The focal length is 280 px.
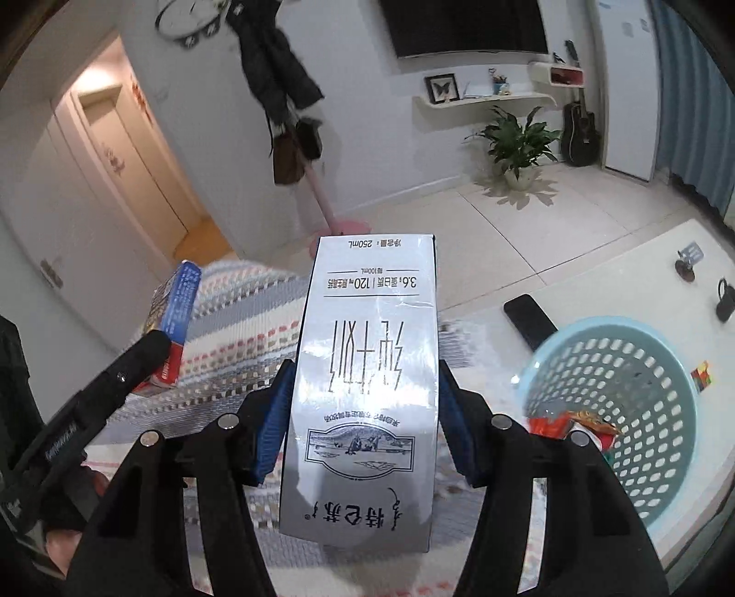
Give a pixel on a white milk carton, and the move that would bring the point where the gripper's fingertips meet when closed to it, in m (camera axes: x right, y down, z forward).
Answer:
(367,380), offset (-0.001, -0.006, -0.027)

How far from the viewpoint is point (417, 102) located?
1.321m

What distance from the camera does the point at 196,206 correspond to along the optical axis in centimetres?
276.9

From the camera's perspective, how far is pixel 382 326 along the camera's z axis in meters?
0.113

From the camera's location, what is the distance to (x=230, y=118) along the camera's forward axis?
1183 mm

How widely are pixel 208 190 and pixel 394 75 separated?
1.289 metres

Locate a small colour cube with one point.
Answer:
[703, 374]

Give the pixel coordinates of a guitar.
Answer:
[581, 124]

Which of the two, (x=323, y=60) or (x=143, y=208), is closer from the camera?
(x=323, y=60)

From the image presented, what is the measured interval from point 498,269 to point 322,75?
4.412ft

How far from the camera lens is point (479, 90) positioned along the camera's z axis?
128.4cm

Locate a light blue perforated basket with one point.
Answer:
(620, 368)

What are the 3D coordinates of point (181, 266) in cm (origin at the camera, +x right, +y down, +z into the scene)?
(-12.7, -2.2, 16.3)

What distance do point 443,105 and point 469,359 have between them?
155.6 cm

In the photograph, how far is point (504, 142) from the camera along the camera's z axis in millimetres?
1291

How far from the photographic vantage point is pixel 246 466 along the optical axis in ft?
0.205

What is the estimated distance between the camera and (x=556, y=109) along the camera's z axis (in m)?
1.348

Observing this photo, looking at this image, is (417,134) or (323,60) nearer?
(323,60)

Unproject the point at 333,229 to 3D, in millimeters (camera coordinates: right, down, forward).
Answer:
(-192, -397, 1590)

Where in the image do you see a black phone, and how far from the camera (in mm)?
[528, 321], 550 mm

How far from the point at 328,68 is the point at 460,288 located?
51.96 inches

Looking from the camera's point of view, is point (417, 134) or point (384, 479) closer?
point (384, 479)

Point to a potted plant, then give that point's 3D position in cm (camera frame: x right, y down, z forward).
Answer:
[515, 142], at (83.2, -87.5, 124.8)
